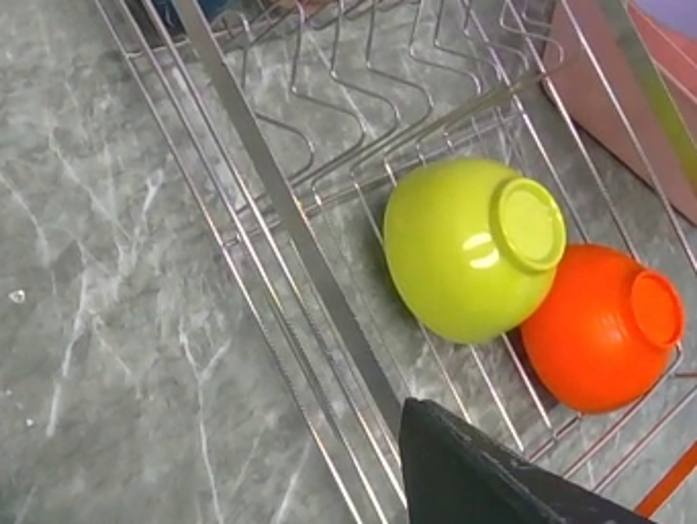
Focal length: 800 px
Along the viewing direction, how far away is pixel (41, 168)? Round it. Spell it out.
=> Fifteen inches
Now determine: pixel (244, 271) or pixel (19, 357), which is farther from the camera?
=> Pixel (244, 271)
Which one is more distant from the lens: pixel (127, 285) or pixel (448, 455)?
=> Pixel (127, 285)
Quick one: pixel (229, 256) or pixel (346, 74), which is farther out from the camera?
=> Pixel (346, 74)
Say how far pixel (41, 168) is from pixel (229, 256). Round it. Spell it out.
=> Four inches
